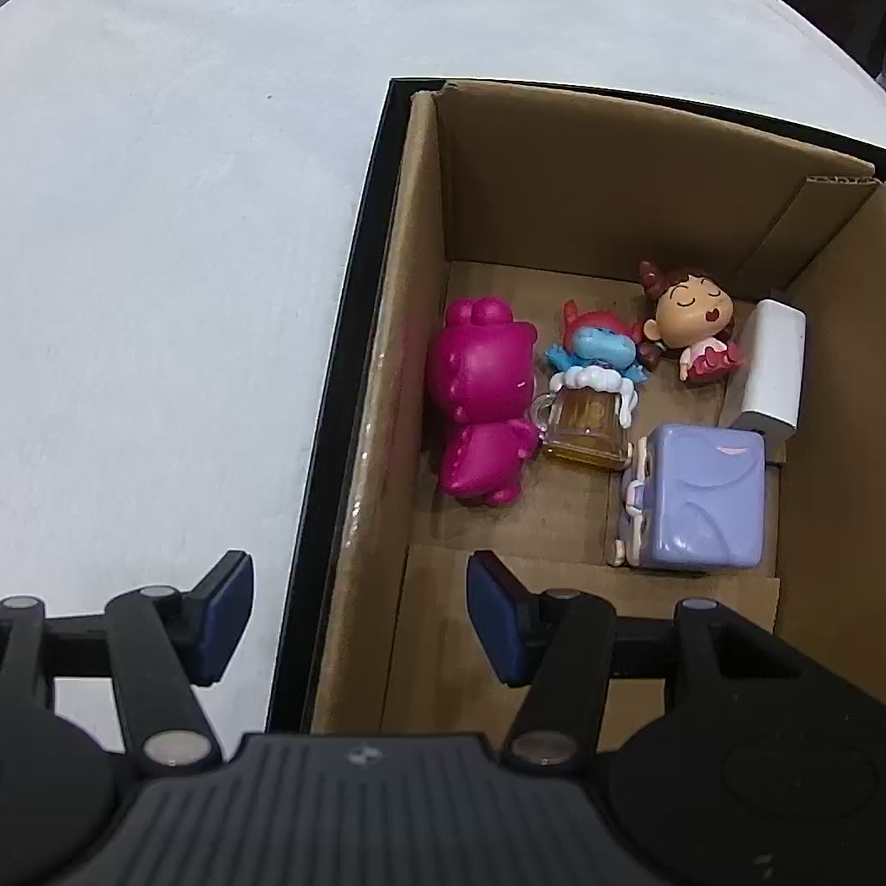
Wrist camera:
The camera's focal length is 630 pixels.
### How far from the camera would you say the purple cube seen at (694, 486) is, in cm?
16.7 centimeters

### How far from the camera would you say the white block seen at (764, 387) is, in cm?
17.3 centimeters

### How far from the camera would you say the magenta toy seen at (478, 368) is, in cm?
18.7 centimeters

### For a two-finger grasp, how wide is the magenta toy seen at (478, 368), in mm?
31 millimeters

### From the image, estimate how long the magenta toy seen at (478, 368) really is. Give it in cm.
6.4 centimeters

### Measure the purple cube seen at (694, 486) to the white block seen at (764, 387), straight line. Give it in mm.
44 millimeters

